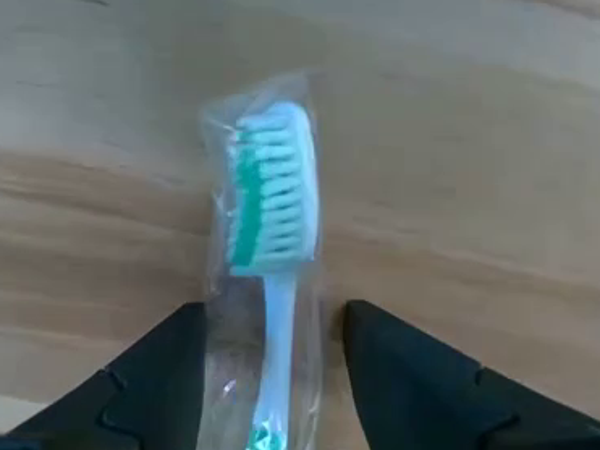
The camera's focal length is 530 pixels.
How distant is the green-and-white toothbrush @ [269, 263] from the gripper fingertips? 1.7 centimeters
